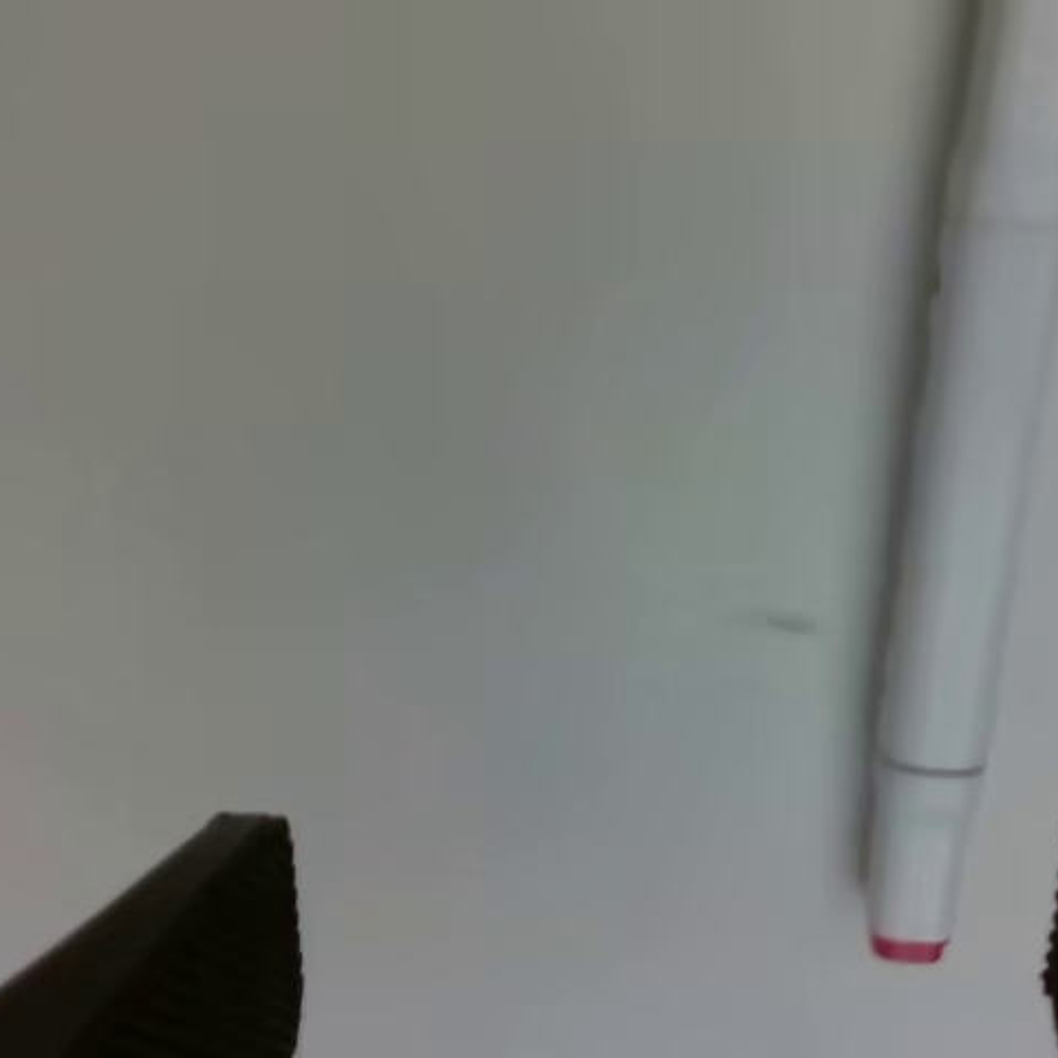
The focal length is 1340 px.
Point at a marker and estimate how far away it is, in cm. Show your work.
Pixel: (979, 483)
Edge pixels: (907, 465), (1025, 485)
Size in the image = √((1025 - 907)² + (485 - 465)²) = 120 px
Actual size ≈ 1.6 cm
Distance from the camera = focal length · actual size / size in the image = 1340 · 1.6 / 120 = 17.9 cm
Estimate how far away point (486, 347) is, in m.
0.18
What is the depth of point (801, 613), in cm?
19.7
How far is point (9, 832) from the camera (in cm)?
21.8
